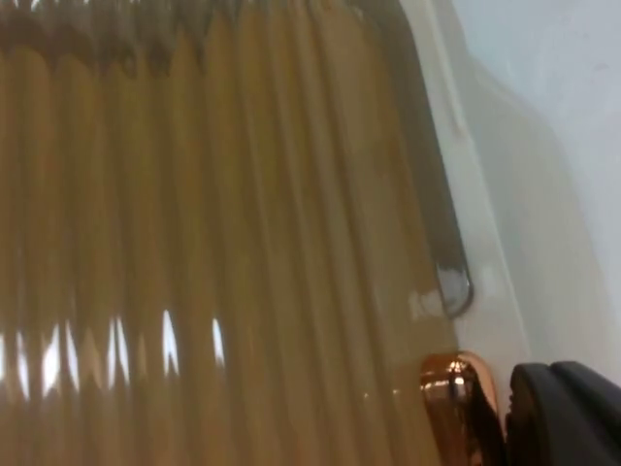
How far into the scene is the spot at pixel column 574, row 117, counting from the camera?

Approximately 26.2 centimetres.

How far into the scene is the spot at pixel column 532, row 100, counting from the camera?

Approximately 27.6 centimetres.

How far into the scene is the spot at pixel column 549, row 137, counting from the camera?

Approximately 26.9 centimetres.

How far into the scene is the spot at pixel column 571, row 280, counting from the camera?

Approximately 25.7 centimetres.

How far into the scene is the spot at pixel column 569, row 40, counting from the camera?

Approximately 26.7 centimetres.

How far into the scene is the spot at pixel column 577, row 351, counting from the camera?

Approximately 25.2 centimetres.

